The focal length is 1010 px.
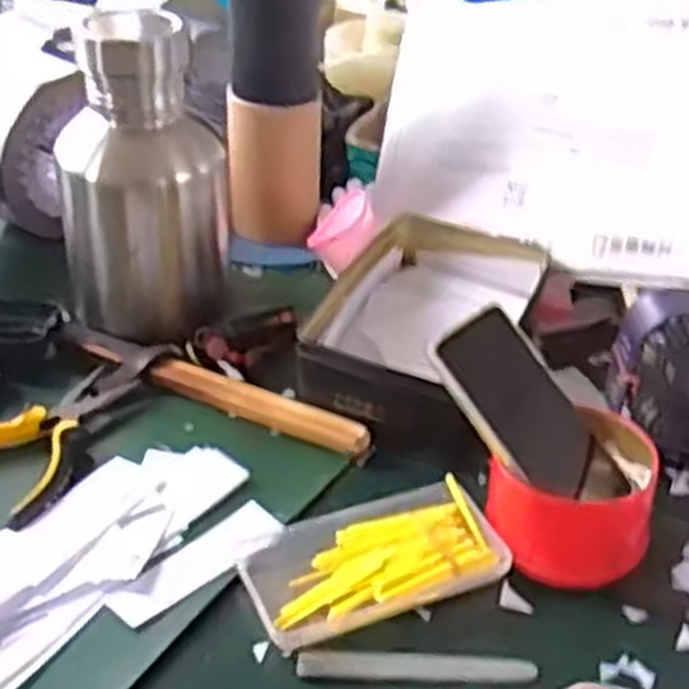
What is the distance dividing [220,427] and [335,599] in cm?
18.6

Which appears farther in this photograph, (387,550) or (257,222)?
(257,222)

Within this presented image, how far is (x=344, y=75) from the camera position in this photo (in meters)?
1.11

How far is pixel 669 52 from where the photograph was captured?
0.80 m

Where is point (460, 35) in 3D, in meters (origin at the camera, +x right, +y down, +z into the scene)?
(0.105, -0.280, 0.902)

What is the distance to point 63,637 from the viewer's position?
568mm

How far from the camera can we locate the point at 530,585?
610 mm

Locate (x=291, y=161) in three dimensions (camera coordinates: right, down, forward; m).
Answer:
(-0.047, -0.166, 0.916)

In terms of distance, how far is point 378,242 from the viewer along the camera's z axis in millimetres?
840

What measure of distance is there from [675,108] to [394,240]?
25.3 cm

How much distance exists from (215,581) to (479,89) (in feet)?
1.64

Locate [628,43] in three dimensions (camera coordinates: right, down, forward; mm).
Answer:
(236, -250, 818)

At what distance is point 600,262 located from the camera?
812 millimetres

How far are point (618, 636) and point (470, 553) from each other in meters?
0.10

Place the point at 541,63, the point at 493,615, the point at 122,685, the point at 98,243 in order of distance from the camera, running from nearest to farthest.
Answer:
the point at 122,685, the point at 493,615, the point at 98,243, the point at 541,63

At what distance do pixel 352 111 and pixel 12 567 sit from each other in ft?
2.03

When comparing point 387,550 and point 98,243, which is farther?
point 98,243

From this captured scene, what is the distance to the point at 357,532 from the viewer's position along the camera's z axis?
0.61 m

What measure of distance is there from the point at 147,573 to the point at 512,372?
0.25 m

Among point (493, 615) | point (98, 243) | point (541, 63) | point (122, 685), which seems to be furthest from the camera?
point (541, 63)

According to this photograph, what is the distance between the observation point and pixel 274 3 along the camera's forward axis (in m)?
0.84

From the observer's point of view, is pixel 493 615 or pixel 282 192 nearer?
pixel 493 615

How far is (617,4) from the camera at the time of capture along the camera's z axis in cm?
82.8
